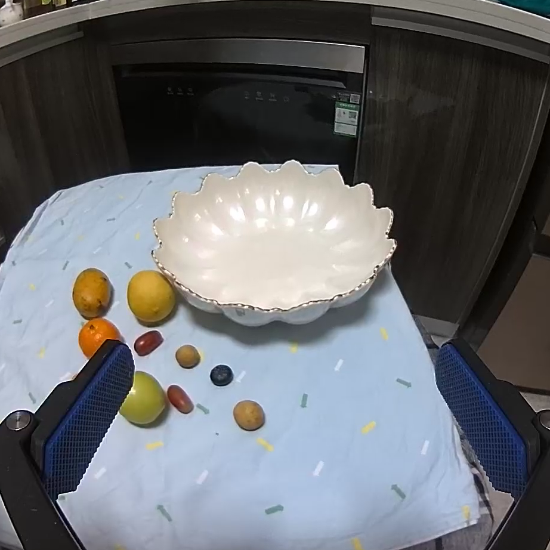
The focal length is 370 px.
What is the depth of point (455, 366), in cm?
9.2
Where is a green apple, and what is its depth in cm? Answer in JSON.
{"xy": [144, 403], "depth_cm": 27.5}
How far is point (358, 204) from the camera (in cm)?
48.1
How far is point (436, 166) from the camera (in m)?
0.641
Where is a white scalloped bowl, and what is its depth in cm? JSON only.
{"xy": [290, 244], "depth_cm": 48.4}
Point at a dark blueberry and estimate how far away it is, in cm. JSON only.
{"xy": [220, 376], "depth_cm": 32.7}
